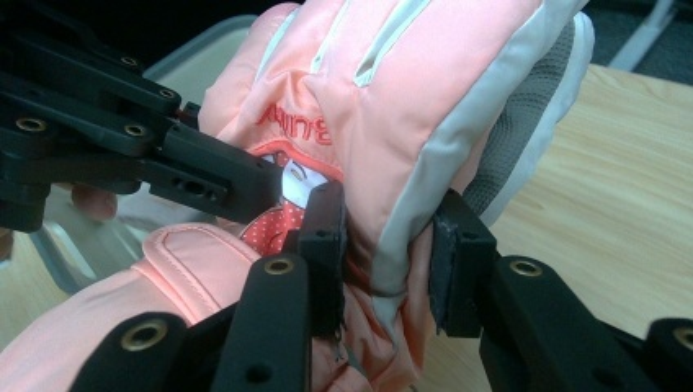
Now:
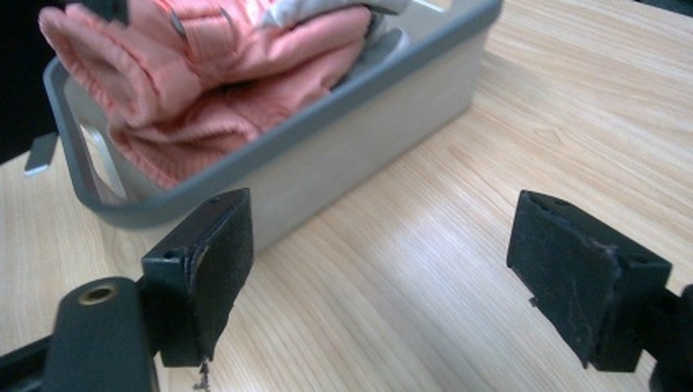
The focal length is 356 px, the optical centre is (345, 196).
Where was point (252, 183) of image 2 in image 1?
hidden
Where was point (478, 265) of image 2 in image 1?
hidden
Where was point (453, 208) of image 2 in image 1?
hidden
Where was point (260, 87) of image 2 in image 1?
hidden
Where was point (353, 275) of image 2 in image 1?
hidden
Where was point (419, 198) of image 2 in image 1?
hidden
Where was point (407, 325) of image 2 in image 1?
hidden
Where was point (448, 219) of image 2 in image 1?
hidden
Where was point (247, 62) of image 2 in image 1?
hidden
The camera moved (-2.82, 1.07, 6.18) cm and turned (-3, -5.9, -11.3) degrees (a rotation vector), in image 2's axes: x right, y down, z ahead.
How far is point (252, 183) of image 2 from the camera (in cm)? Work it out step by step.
In image 1: hidden, so can't triangulate
Estimated depth ~ 17.8 cm
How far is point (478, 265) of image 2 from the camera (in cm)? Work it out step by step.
In image 1: hidden, so can't triangulate
Estimated depth ~ 20.3 cm
